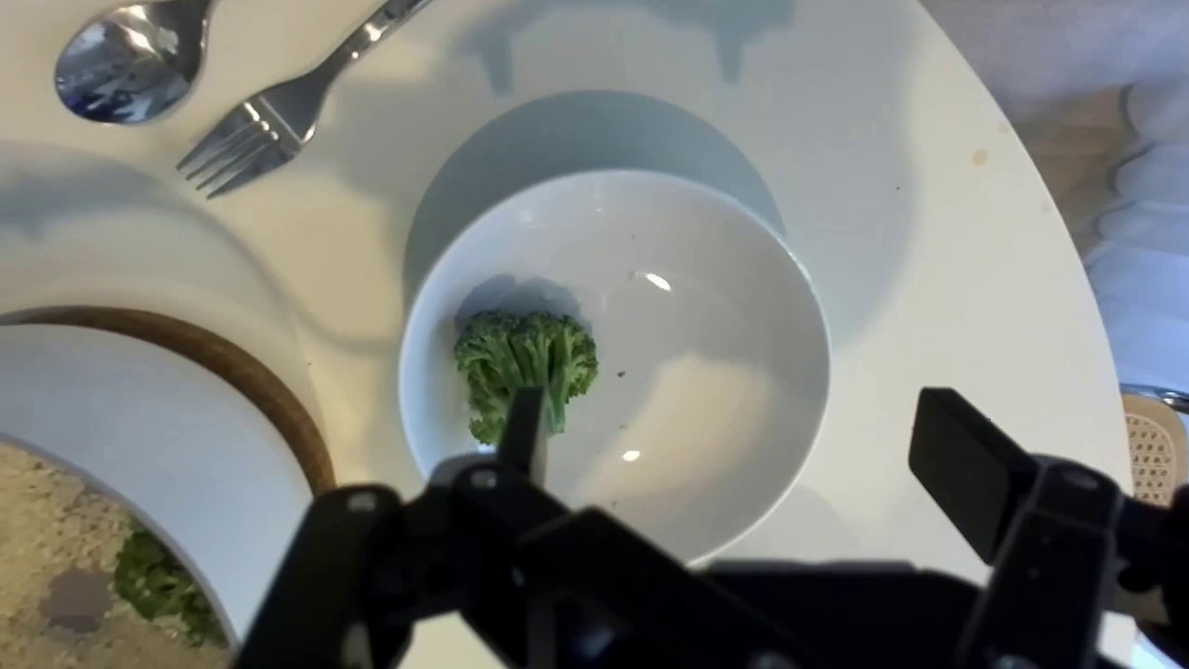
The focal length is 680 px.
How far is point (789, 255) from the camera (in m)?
0.27
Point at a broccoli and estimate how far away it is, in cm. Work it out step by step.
Pixel: (517, 351)
Edges: (466, 381), (596, 360)
Apparent size = sqrt((596 - 466)^2 + (381 - 360)^2) = 132 px
Real size: about 6.0 cm
Distance = focal length * real size / apparent size = 680 * 6.0 / 132 = 30.9 cm
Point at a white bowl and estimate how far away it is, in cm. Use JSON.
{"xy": [625, 249], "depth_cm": 31.2}
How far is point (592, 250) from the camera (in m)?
0.31
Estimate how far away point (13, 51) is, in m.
0.27
